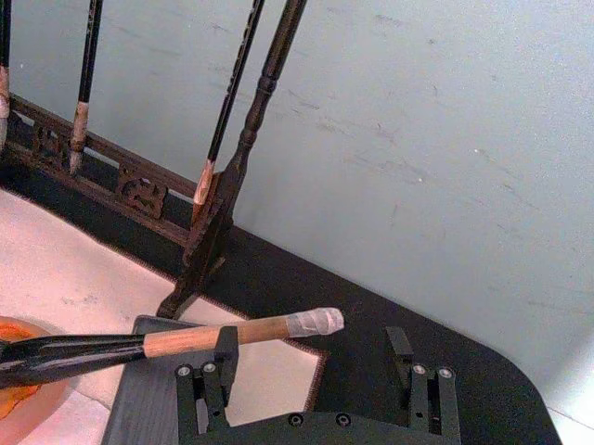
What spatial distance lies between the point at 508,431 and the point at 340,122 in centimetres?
34.8

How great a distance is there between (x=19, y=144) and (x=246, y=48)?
0.259 m

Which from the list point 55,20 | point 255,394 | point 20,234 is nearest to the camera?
point 255,394

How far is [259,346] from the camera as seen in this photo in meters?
0.319

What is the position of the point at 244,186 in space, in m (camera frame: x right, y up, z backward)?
(-0.065, 0.047, -0.475)

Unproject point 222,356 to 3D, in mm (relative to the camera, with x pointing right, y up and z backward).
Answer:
(-29, -53, -143)

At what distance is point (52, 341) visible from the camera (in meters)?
0.193

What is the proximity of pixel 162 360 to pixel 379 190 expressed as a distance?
0.300 meters

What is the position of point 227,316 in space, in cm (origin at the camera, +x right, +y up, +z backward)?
(-6.2, -8.6, -33.6)

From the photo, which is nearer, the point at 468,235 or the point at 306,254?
the point at 468,235

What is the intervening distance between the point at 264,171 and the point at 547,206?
12.58 inches

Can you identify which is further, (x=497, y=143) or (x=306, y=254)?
(x=306, y=254)

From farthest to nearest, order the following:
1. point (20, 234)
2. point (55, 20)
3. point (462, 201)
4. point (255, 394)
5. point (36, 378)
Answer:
point (55, 20) → point (462, 201) → point (20, 234) → point (255, 394) → point (36, 378)

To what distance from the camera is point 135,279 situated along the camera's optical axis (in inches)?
13.18

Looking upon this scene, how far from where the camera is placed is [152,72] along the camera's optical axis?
45.4 centimetres

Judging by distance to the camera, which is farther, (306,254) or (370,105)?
(306,254)

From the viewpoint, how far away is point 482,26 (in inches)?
13.58

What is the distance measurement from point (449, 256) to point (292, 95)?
0.263 m

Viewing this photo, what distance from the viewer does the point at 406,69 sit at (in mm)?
375

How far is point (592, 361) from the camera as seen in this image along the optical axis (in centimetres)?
43.2

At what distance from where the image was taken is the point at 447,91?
14.66 inches

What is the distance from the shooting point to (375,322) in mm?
413

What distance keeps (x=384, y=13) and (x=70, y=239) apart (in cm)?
38.1
